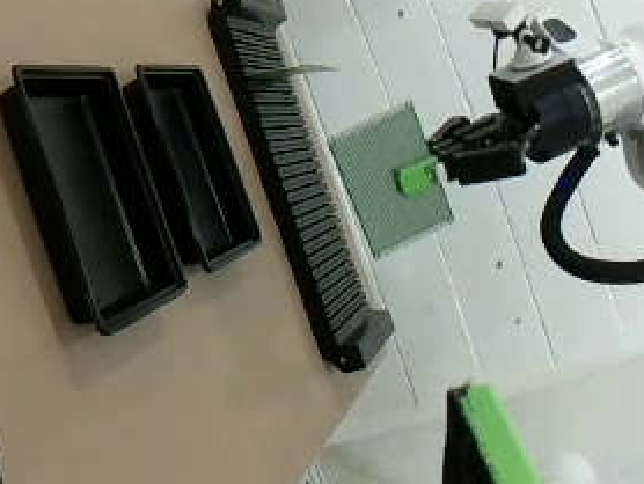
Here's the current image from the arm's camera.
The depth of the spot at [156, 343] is six hundred forty-three millimetres.
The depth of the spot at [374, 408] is two thousand two hundred seventy-seven millimetres.
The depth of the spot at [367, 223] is six hundred eighty-seven millimetres.
